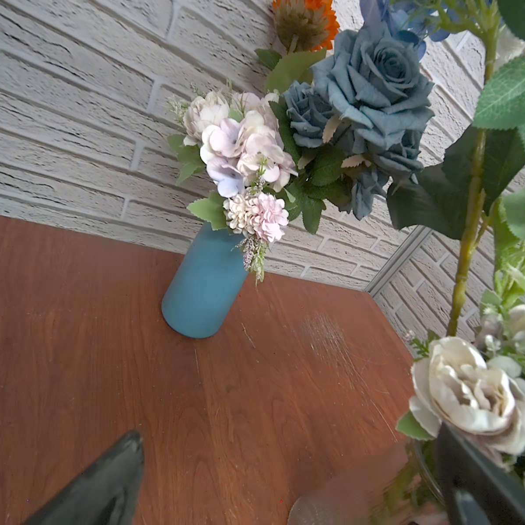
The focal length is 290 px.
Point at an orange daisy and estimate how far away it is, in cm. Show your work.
Position in the image: (305, 19)
Edge pixels: (275, 26), (337, 22)
Span in pixels = √((337 − 275)² + (26 − 22)²) = 62 px
True span ≈ 8.2 cm
Depth = focal length × true span ÷ span in pixels = 290 × 8.2 ÷ 62 = 38.4 cm
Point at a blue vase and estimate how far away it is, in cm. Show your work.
Position in the image: (211, 274)
Edge pixels: (179, 267), (235, 297)
Span in pixels = √((235 − 179)² + (297 − 267)²) = 64 px
True span ≈ 8.8 cm
Depth = focal length × true span ÷ span in pixels = 290 × 8.8 ÷ 64 = 39.9 cm
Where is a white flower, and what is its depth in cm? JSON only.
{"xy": [468, 394], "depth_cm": 15.5}
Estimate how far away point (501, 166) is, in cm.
19.4
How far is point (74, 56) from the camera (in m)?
0.374
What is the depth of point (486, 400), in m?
0.153
